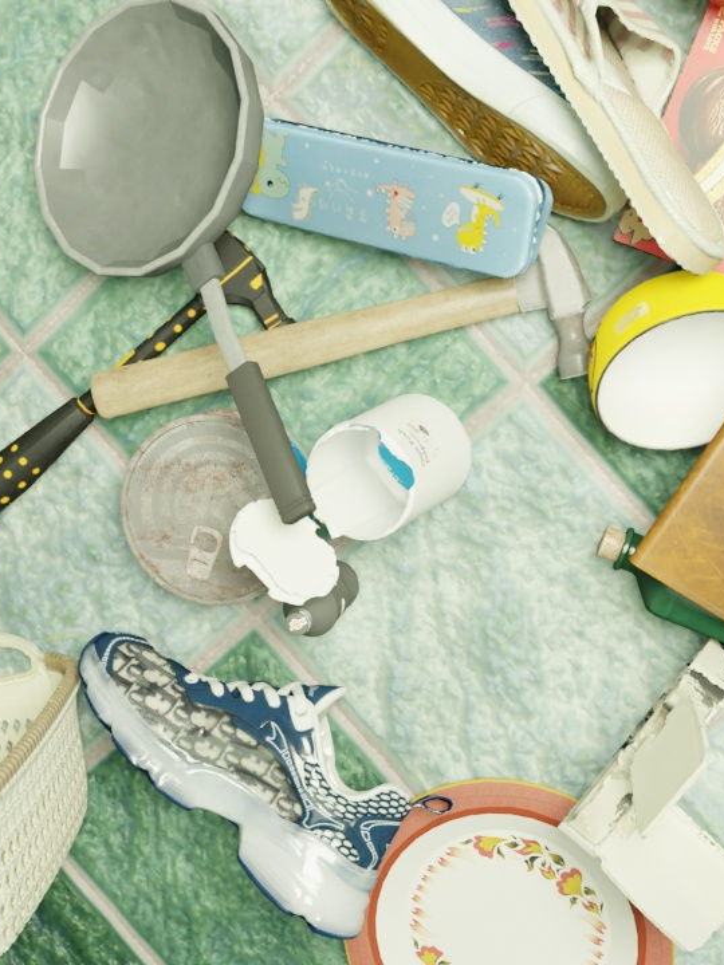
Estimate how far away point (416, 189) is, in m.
0.730
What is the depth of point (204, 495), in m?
0.817
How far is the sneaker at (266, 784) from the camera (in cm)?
84.6
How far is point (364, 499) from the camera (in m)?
0.721
